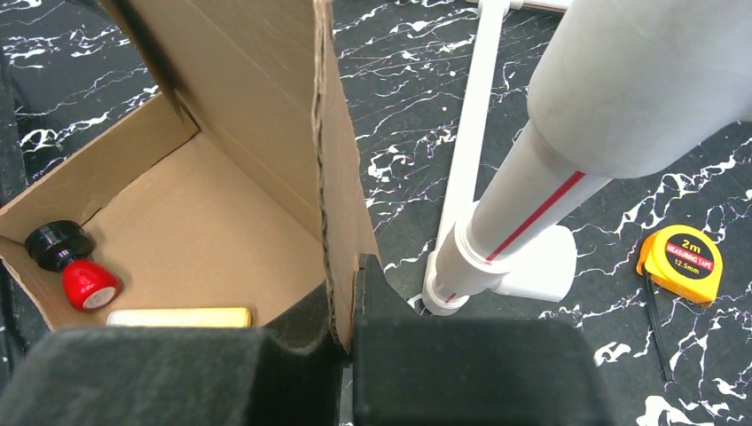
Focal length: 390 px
Q1. How deep is the box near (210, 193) relative to the fingertips, in the gripper's pointing direction? Use a full sentence.
A1. Along where the gripper points, the separation between its tips and the box is 6.8 inches.

Q2. Give me the fingertip distance to the yellow tape measure. Use a full sentence.
A2. The distance from the fingertips to the yellow tape measure is 12.3 inches.

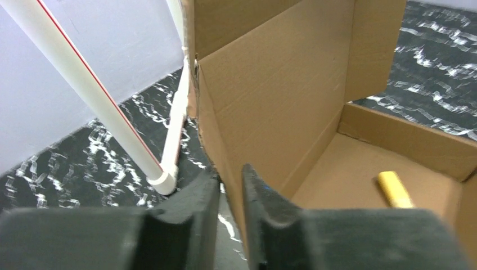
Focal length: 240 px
Q3. How deep is the white pipe near (30, 13) relative to the fingertips, in the gripper's pointing direction? Use a full sentence.
A3. Along where the gripper points, the separation between its tips and the white pipe near (30, 13) is 4.1 inches.

Q4. Give me the fingertip distance to the box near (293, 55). Use a full sentence.
A4. The distance from the fingertips to the box is 4.9 inches.

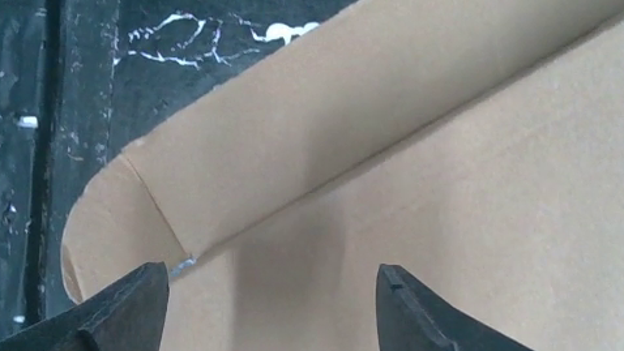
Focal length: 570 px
Q5. How deep is the cardboard near (612, 209) relative to the fingertips, in the gripper's pointing direction? Use a full sentence.
A5. Along where the gripper points, the separation between its tips and the cardboard near (612, 209) is 1.0 inches.

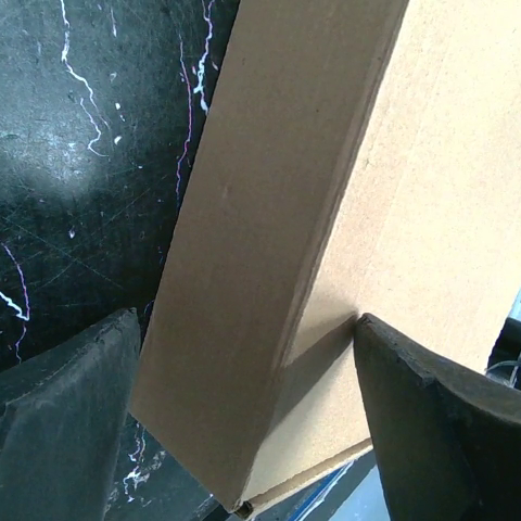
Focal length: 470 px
Q6. How deep is the cardboard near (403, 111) relative to the fingertips, in the gripper's pointing direction? Use a full sentence.
A6. Along where the gripper points, the separation between its tips and the cardboard is 1.1 inches.

